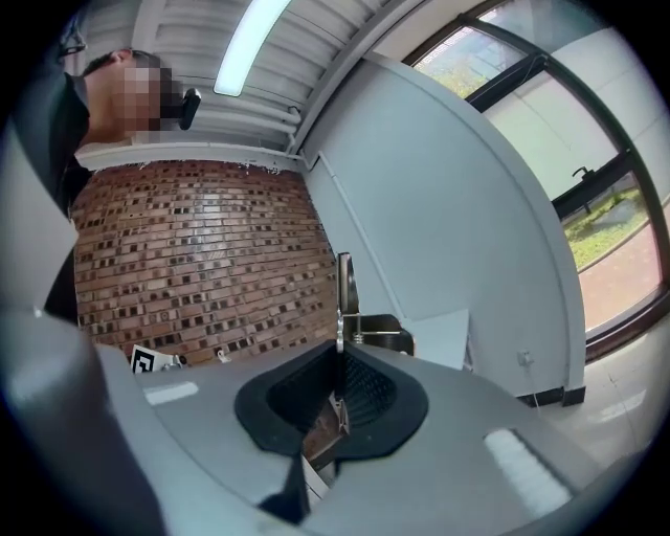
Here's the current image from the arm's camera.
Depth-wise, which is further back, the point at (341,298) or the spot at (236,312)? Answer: spot at (236,312)
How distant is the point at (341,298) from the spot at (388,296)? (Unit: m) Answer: 0.95
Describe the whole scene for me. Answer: A fisheye view looks past a grey gripper body with black textured jaws toward a brick-patterned surface and a pale wall, with some metallic items near the jaw tips. A person with a blurred face is at the upper left, under a white ribbed ceiling. Dark-framed windows on the right show greenery outside.
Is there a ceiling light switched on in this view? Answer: Yes, a long white light is glowing on the ceiling.
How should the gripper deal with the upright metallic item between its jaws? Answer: Line the black jaws up on either side of it and close slowly, since it looks smooth and could slip.
